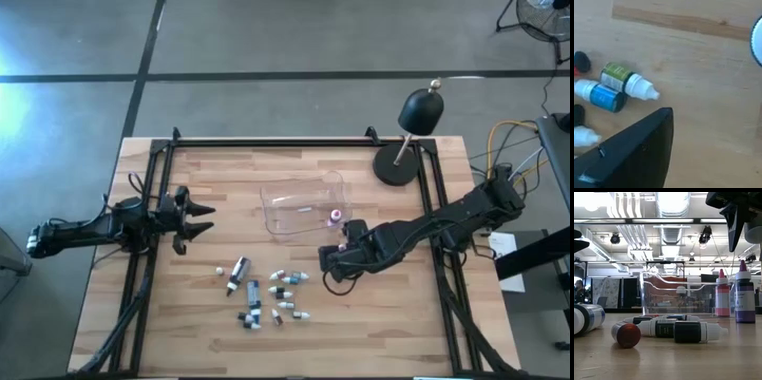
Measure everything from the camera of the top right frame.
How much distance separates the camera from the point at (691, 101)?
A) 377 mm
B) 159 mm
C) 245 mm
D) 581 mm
C
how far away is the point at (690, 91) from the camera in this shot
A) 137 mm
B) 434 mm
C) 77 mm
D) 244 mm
D
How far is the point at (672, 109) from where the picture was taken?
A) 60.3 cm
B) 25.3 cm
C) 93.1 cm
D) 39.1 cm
B
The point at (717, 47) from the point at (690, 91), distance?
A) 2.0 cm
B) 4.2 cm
B
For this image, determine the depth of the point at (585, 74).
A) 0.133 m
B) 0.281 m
B
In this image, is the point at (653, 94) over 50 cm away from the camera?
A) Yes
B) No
B
